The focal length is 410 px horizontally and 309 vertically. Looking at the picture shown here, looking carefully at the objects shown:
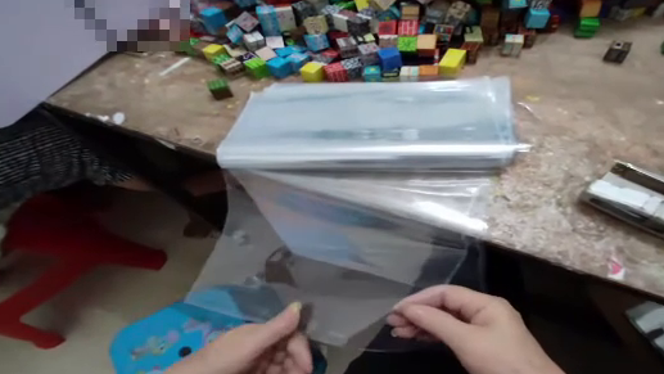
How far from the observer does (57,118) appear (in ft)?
2.36

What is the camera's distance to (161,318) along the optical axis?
0.80 meters

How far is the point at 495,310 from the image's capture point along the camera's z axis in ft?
0.89

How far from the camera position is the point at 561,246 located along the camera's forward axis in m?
0.29

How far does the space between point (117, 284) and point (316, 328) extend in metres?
1.07

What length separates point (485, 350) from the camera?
9.84 inches

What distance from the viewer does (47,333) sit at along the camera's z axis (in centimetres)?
114.1

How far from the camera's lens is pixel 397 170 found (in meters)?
0.36

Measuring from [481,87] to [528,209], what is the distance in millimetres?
176

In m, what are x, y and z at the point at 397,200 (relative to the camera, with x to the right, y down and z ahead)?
(0.057, 0.015, 0.342)

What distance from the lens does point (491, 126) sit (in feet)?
1.19

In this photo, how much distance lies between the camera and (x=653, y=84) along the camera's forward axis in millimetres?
387

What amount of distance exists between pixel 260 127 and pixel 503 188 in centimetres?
24.2

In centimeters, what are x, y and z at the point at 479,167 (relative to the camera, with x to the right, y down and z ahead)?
(12.9, -2.3, 34.0)

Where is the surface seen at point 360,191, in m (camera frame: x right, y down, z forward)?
(0.026, 0.005, 0.358)
